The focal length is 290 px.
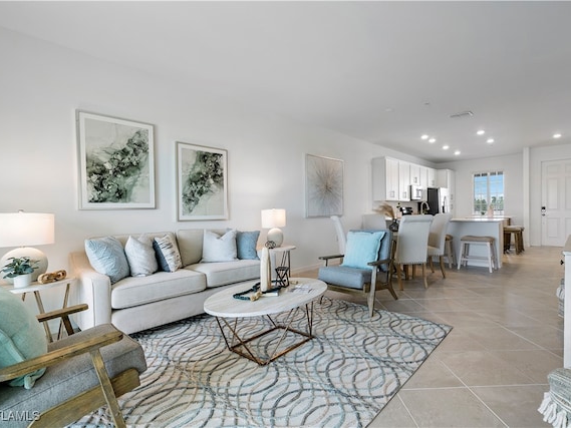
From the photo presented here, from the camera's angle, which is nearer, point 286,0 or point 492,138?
point 286,0

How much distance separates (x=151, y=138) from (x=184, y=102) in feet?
2.27

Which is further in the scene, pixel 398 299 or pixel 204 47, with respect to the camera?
pixel 398 299

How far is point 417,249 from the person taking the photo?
12.9 feet

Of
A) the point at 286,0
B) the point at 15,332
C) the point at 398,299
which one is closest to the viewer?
the point at 15,332

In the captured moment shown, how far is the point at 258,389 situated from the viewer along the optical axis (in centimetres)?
180

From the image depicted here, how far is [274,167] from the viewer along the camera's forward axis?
15.6 feet

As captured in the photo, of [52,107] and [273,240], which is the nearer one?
[52,107]

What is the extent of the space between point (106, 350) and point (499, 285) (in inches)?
184

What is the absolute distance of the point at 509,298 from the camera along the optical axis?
11.2 ft

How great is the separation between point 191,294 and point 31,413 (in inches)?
67.8

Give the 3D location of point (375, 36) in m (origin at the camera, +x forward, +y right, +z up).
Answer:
(2.61, 0.82, 1.61)

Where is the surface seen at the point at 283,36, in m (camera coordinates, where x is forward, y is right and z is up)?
(2.61, -0.02, 1.60)

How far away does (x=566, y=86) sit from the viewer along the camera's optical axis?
362cm

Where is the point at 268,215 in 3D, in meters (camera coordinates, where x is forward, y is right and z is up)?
(4.17, -0.24, -0.02)

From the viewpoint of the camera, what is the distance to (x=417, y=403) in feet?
5.32

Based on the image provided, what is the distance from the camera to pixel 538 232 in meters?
7.59

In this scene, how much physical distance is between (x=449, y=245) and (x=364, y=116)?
2910 millimetres

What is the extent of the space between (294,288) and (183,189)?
2035mm

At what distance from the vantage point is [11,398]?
3.74ft

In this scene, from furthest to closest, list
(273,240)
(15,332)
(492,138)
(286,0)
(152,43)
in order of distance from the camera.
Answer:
(492,138)
(273,240)
(152,43)
(286,0)
(15,332)

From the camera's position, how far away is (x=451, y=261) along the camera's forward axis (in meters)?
5.42

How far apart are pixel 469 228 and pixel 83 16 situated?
626 centimetres
